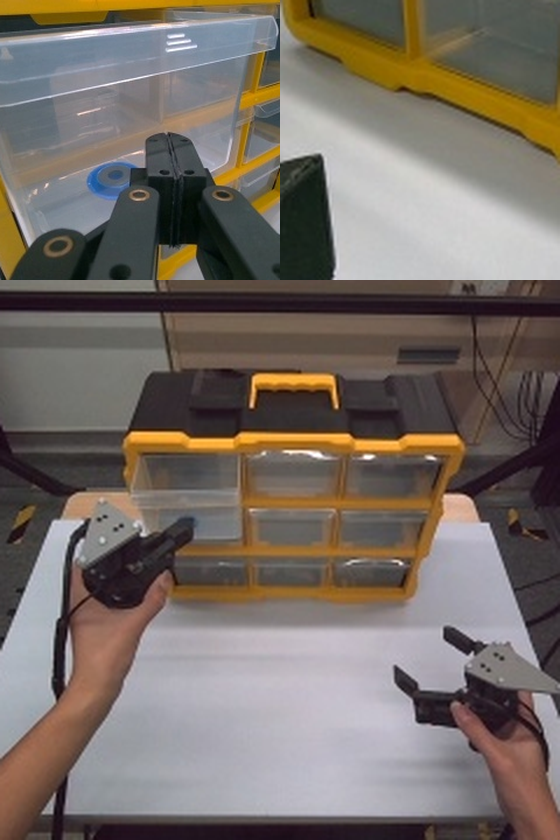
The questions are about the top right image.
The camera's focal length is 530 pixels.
Could you work out the distance between point (429, 115) and point (444, 227)? (Unit: cm) No need to be exact.
11 centimeters
Is point (351, 264) further back in the scene than point (281, 147)? Return a boolean.
False
Point (444, 227) or point (334, 35): which one is farther away from the camera?
Point (334, 35)
Can you measure point (458, 40) to point (281, 147)? (Unit: cm) No need to be exact.
12 centimeters
